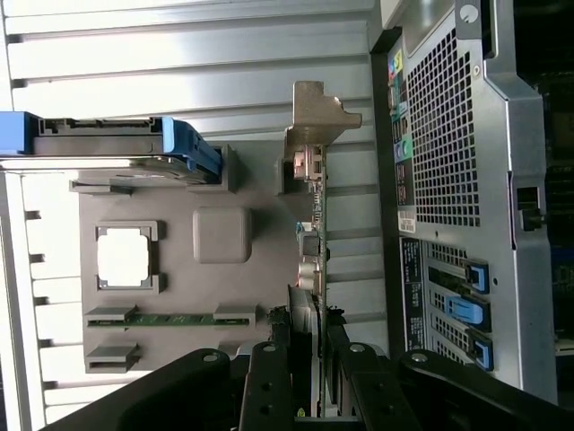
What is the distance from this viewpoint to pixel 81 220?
0.317m

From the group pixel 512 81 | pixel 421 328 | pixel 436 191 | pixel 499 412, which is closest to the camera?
pixel 499 412

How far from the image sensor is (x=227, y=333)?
321 millimetres

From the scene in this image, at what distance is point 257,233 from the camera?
1.051 feet

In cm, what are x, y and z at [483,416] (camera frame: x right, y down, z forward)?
(4.7, 4.7, 8.3)

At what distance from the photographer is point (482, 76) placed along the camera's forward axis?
0.171 m

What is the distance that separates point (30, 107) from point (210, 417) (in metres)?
0.350

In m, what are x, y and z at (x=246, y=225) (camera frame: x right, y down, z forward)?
(-0.020, 0.003, 0.182)

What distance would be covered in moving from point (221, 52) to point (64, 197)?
196 mm

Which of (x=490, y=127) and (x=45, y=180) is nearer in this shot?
(x=490, y=127)

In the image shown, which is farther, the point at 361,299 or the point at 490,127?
the point at 361,299

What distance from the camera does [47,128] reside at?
16.8 cm

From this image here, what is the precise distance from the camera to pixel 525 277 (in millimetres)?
158

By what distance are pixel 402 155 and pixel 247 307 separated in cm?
18.5

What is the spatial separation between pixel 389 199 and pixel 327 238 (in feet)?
0.213

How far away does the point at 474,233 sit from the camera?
0.189 m

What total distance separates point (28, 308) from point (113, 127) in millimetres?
257

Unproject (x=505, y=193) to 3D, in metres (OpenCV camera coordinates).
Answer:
(0.101, -0.012, 0.160)

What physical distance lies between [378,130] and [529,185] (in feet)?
0.537

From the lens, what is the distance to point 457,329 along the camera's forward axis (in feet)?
0.842

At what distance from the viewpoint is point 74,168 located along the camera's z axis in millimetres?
174

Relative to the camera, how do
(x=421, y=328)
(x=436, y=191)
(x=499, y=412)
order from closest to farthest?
(x=499, y=412) < (x=436, y=191) < (x=421, y=328)
